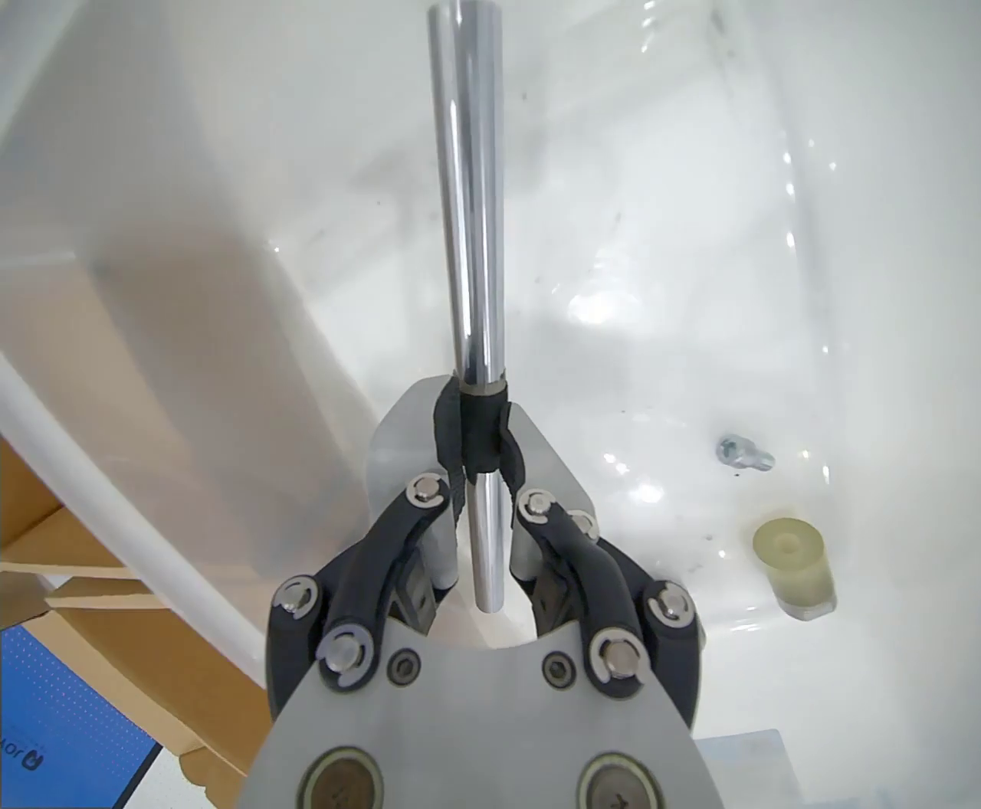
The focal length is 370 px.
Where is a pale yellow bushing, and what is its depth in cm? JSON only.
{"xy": [793, 568], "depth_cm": 15.1}
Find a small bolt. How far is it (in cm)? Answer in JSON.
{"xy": [746, 452], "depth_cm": 14.4}
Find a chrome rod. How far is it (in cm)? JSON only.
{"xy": [469, 230], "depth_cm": 8.9}
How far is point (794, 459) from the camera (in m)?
0.142
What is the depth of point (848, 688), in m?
0.188
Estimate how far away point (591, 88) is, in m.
0.104
